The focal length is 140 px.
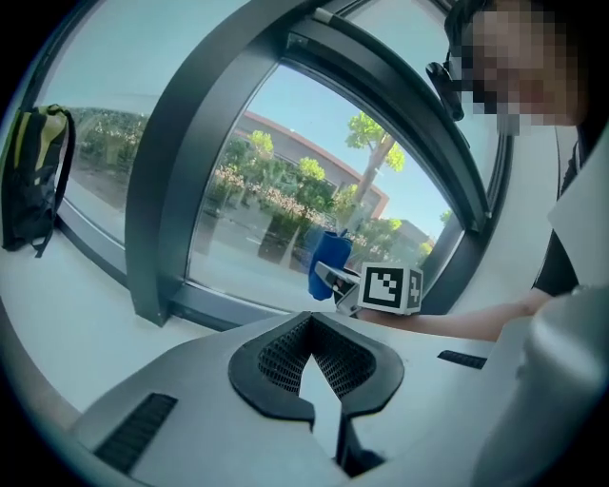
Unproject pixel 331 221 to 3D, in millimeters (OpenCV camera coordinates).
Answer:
(58, -53, 353)

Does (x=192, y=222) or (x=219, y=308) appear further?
(x=219, y=308)

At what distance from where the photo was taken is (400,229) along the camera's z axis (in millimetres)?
411

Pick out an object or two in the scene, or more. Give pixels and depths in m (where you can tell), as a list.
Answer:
- cloth (330,262): 0.292 m
- dark window frame post (166,190)

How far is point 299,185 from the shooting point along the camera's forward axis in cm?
30.6

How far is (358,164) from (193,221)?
1.291 feet

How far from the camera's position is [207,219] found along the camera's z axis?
0.919ft

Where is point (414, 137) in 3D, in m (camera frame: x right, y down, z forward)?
(0.257, -0.255, 0.255)

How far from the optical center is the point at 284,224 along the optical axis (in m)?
0.329

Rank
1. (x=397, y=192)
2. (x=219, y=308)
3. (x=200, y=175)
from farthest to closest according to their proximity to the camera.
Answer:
(x=397, y=192) → (x=219, y=308) → (x=200, y=175)

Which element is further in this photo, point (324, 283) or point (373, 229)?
point (373, 229)

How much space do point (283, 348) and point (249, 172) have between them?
0.309 meters

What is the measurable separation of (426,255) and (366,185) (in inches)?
16.33

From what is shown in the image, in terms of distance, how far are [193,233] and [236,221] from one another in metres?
0.102

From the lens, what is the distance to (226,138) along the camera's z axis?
0.715ft

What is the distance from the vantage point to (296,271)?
378 mm

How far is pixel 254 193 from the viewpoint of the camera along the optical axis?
0.953ft

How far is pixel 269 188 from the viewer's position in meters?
0.294
